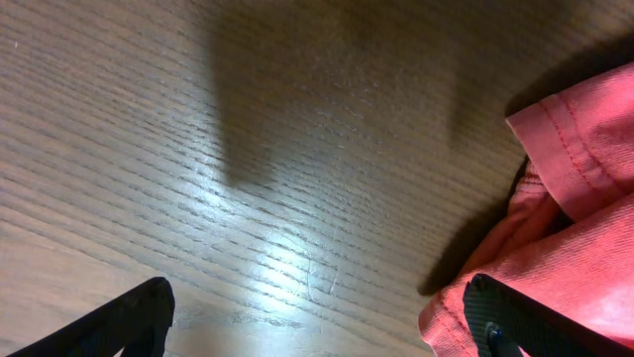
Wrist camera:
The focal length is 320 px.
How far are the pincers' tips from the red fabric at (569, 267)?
Estimated at 3.6 in.
